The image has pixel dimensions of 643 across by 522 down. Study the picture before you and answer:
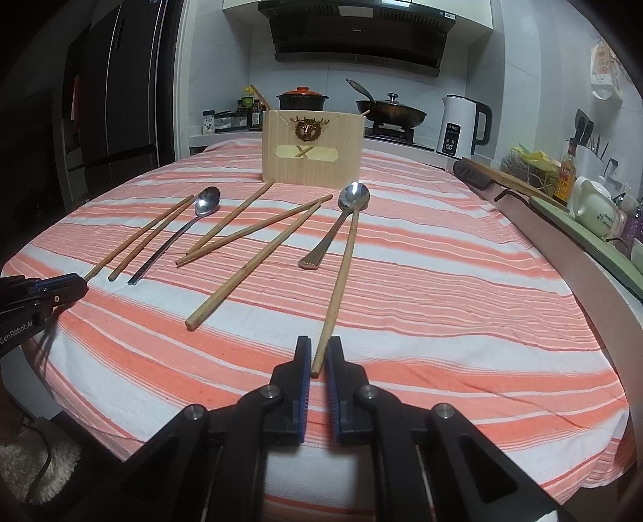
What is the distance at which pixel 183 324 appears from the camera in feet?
0.434

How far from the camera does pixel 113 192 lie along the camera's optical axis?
0.396m

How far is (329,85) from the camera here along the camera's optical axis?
1.076 meters

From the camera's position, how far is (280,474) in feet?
0.232

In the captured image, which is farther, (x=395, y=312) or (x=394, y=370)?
(x=395, y=312)

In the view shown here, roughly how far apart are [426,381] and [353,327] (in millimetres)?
54

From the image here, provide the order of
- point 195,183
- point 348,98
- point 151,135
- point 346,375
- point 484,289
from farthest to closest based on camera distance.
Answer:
1. point 348,98
2. point 151,135
3. point 195,183
4. point 484,289
5. point 346,375

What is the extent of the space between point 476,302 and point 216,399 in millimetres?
192

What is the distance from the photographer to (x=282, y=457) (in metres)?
0.077

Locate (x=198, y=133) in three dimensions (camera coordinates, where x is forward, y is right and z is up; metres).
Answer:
(0.878, -0.534, 0.650)

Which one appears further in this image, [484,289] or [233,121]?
[233,121]

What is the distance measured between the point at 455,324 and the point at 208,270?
0.612 feet

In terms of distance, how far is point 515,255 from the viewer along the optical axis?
0.241 meters

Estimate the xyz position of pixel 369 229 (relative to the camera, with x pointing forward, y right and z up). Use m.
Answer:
(0.263, 0.058, 0.053)

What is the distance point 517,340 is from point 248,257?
0.224m

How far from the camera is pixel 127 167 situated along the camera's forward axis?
35.18 inches

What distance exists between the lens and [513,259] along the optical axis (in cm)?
23.2

